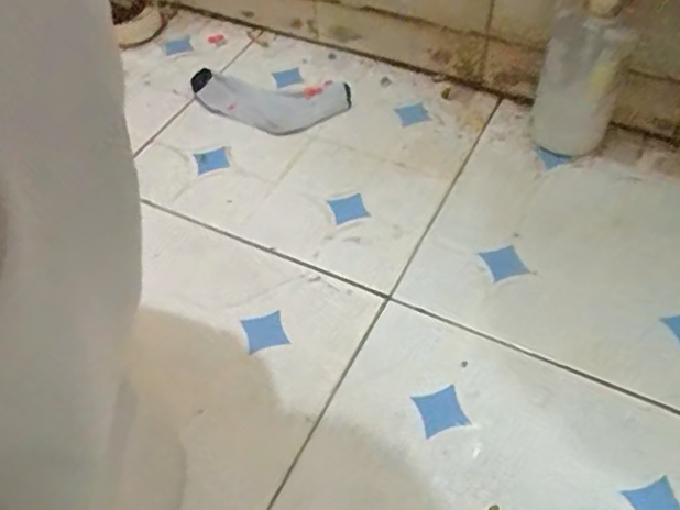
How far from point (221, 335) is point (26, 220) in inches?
14.05

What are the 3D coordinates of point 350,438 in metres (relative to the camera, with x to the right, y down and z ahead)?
(0.007, 0.129, 0.464)

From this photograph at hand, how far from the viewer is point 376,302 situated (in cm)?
53.9

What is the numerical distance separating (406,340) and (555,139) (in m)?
0.290

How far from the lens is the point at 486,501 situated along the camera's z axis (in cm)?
42.9

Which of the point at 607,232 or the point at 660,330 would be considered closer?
the point at 660,330

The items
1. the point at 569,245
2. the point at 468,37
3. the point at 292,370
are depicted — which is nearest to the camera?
the point at 292,370

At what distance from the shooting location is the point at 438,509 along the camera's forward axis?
16.81 inches

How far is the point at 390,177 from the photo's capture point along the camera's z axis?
62.6cm

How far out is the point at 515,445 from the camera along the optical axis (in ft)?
1.485

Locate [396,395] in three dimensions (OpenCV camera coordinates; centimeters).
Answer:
(4.1, 10.2, 47.9)

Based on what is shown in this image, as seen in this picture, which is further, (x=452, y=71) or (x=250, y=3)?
(x=250, y=3)

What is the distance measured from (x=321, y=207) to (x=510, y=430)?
25.7 cm

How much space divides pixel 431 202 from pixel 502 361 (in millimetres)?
167

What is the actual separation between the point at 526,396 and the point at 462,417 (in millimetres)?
50

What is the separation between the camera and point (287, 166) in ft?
2.121

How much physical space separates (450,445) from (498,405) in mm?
49

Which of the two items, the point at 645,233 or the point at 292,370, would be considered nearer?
the point at 292,370

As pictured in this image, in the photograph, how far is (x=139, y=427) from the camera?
46.4 cm

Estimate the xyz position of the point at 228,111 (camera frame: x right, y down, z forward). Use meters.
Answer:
(-0.118, -0.152, 0.695)

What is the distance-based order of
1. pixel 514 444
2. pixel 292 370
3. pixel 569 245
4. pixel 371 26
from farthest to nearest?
pixel 371 26 > pixel 569 245 > pixel 292 370 > pixel 514 444

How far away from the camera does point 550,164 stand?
61.9 cm

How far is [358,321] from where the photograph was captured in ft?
1.734
